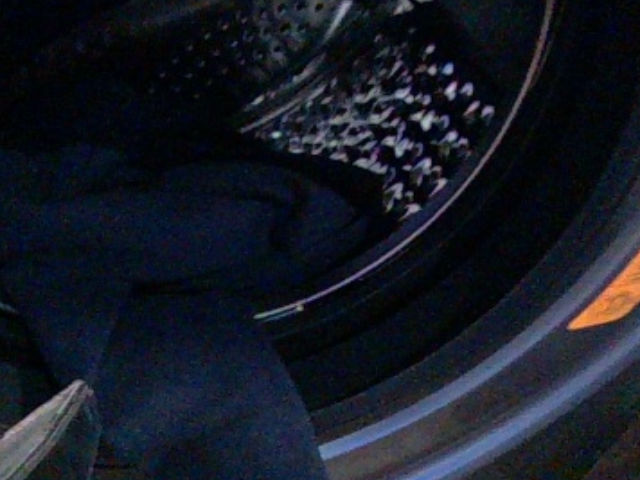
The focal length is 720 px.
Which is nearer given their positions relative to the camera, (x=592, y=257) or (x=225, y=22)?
(x=592, y=257)

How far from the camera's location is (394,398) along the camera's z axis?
0.394 m

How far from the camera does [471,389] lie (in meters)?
0.397

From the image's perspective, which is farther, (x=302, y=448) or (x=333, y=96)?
(x=333, y=96)

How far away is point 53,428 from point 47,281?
30.3 centimetres

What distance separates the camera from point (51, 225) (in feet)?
1.280

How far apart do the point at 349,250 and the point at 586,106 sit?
198 millimetres

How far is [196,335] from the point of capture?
1.180ft

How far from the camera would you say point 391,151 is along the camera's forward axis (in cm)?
66.7

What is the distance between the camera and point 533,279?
1.202 ft

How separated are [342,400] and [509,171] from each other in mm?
156

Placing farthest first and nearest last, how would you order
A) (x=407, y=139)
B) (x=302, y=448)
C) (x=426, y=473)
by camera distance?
(x=407, y=139) > (x=426, y=473) > (x=302, y=448)

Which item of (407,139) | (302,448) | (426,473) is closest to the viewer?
(302,448)

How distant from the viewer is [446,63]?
656mm

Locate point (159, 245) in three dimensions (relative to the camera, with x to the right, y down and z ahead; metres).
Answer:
(-0.093, 0.004, 0.417)

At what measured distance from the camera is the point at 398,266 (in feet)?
1.418

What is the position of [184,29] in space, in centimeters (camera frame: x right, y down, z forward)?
(-12.6, -19.4, 67.6)

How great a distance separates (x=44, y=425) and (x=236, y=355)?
269 mm

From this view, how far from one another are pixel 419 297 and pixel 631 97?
170mm

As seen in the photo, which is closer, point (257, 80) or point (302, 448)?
point (302, 448)

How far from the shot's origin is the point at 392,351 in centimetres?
41.5

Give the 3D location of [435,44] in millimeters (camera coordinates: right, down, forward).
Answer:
(108, -182, 680)

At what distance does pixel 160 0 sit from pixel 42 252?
1.135 ft
